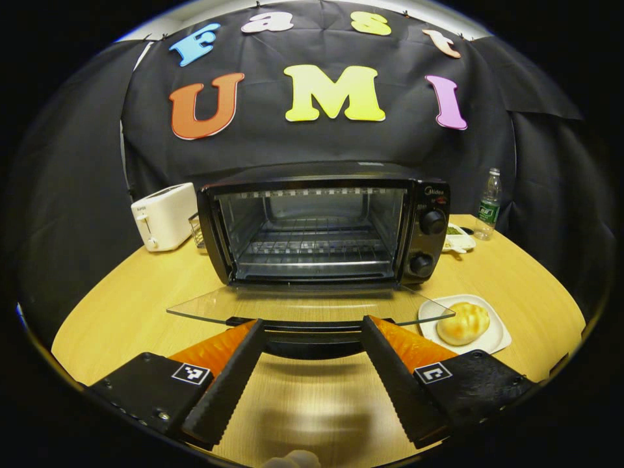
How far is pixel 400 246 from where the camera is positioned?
0.240 metres

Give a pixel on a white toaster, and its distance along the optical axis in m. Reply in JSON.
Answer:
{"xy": [164, 216], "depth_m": 0.383}

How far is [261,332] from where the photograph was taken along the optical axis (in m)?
0.129

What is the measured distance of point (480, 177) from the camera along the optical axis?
1.955ft

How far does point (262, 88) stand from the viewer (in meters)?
0.486

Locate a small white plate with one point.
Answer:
(498, 341)

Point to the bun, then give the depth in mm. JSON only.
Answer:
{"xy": [463, 323], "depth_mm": 170}

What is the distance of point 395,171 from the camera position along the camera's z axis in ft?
0.813

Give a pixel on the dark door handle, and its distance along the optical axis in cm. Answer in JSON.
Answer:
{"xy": [312, 343], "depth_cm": 13.1}

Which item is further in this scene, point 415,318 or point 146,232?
point 146,232

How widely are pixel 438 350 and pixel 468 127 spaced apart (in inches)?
34.15

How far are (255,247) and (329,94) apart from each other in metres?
0.558

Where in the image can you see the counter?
[117, 312]

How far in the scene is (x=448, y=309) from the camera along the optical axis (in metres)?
0.210

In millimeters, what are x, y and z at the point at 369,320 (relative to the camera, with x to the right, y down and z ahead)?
(40, 68, 129)

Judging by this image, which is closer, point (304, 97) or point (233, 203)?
point (233, 203)

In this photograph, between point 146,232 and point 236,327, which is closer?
point 236,327

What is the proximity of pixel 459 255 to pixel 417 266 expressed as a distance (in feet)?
0.644

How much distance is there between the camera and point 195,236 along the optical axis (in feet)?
1.329

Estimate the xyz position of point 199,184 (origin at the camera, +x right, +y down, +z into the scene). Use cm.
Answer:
(-37.3, -18.7, 60.1)

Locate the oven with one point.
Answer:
(318, 223)

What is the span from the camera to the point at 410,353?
0.275 feet

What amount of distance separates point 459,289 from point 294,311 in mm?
258
